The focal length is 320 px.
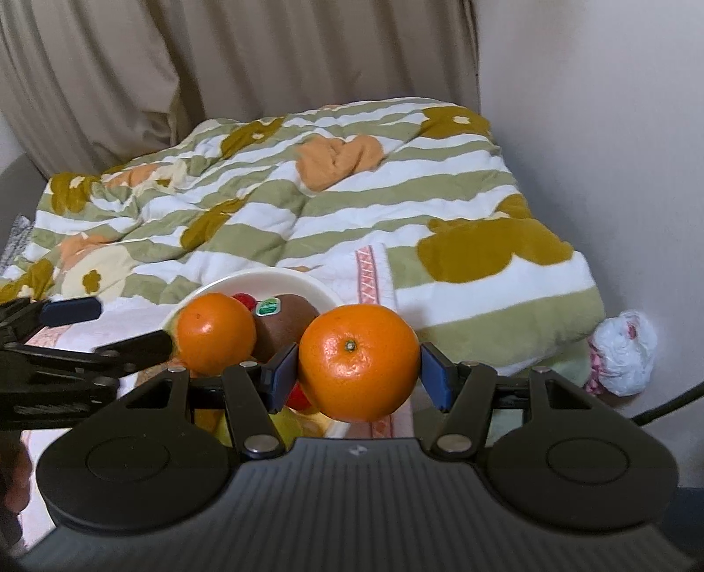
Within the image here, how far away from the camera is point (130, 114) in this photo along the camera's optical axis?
40.27 inches

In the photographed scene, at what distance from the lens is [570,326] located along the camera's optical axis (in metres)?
0.353

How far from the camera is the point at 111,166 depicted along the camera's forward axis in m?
1.151

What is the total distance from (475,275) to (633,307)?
15.89 inches

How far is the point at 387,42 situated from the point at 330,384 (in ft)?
4.239

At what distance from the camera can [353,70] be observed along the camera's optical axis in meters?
1.111

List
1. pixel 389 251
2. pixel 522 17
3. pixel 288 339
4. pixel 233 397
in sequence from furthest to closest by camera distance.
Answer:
pixel 522 17
pixel 389 251
pixel 288 339
pixel 233 397

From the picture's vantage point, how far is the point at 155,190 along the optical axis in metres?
0.849

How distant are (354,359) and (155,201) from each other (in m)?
0.939

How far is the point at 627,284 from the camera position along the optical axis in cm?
49.1

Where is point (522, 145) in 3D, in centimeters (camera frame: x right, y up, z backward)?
(49.5, 37.3, -84.2)

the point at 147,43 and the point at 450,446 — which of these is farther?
the point at 147,43

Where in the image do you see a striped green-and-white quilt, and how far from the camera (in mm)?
(307, 210), 717 mm

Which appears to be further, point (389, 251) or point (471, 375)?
point (389, 251)

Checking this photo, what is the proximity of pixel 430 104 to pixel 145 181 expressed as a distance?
0.975m

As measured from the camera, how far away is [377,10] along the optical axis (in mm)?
916

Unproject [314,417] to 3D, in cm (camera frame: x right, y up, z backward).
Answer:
(-3.1, -10.8, -22.3)

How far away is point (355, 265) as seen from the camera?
0.333 meters
